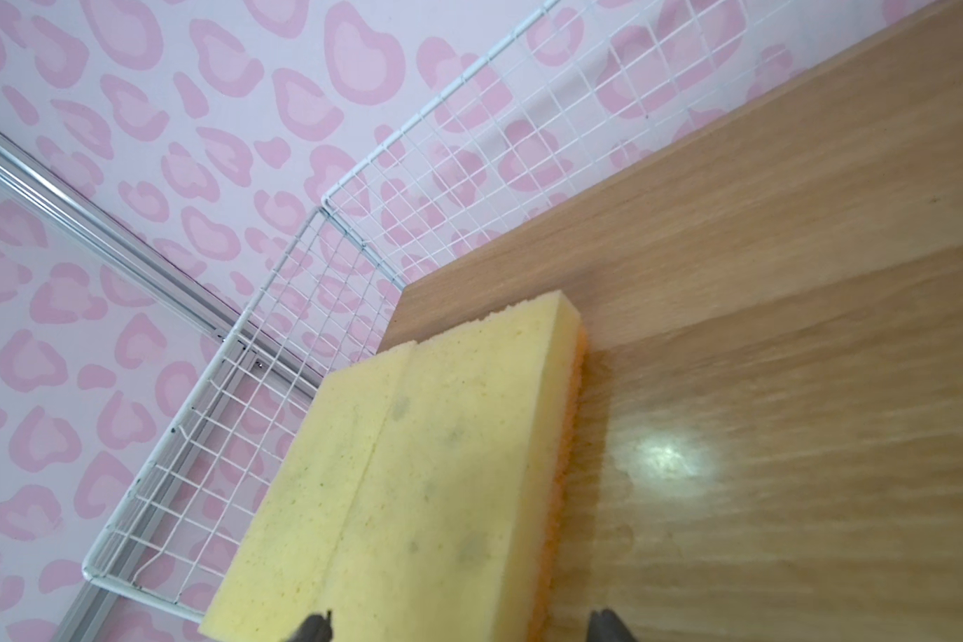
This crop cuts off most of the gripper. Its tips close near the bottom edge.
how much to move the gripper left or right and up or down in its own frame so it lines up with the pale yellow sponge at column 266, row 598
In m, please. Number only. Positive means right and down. -0.067, 0.051
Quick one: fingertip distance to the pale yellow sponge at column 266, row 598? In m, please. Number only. 0.098
